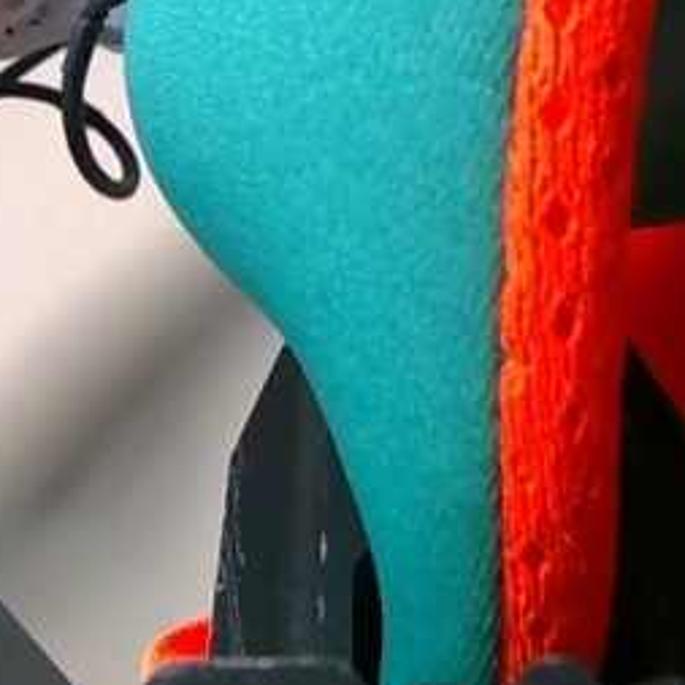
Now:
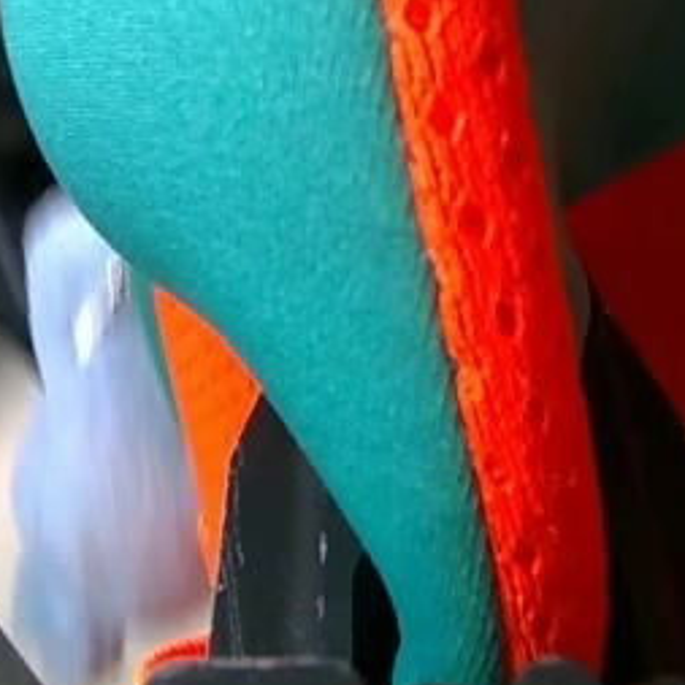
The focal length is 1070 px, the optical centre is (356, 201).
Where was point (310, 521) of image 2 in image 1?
on the gripper
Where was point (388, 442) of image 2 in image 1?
moved
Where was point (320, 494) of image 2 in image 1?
on the gripper
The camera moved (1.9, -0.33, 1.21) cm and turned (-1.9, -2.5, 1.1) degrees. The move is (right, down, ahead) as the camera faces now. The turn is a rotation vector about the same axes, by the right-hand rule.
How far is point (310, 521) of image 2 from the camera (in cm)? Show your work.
Same point in image 1: it moves with the camera, so can't triangulate
Depth: about 7.8 cm
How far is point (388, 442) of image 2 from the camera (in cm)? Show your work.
Same point in image 1: it moved, so can't triangulate
Depth: about 7.2 cm
